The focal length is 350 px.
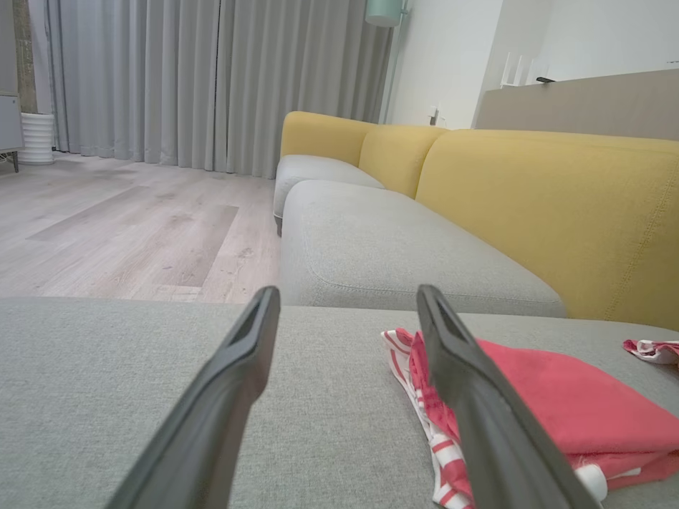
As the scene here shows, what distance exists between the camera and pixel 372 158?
7.868 ft

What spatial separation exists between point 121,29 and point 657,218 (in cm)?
388.6

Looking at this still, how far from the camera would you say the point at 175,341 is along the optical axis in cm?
31.5

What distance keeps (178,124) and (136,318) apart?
11.357 feet

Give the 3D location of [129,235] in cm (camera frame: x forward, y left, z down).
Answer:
(154.9, 92.5, -8.2)

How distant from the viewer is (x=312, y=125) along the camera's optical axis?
8.890ft

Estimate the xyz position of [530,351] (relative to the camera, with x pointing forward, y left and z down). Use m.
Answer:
(0.293, -0.165, 0.084)

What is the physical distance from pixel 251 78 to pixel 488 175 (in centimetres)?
286.8

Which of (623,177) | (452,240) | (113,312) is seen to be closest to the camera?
(113,312)

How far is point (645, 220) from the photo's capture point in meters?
0.629

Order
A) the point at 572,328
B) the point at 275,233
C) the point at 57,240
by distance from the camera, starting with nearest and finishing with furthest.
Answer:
the point at 572,328, the point at 57,240, the point at 275,233

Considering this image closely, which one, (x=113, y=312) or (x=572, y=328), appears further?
(x=572, y=328)

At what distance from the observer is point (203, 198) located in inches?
94.19

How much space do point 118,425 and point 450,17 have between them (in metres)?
2.677

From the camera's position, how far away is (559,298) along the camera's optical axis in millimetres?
723

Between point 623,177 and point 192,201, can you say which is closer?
point 623,177

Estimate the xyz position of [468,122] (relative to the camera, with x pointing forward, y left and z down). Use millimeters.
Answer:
(1857, -684, -702)

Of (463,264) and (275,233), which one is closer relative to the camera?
(463,264)

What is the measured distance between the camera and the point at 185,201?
7.353 ft

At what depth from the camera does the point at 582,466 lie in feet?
0.650

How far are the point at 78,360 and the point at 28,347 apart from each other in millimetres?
52

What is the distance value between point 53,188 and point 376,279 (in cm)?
231.9

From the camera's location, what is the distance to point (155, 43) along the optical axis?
306.5cm
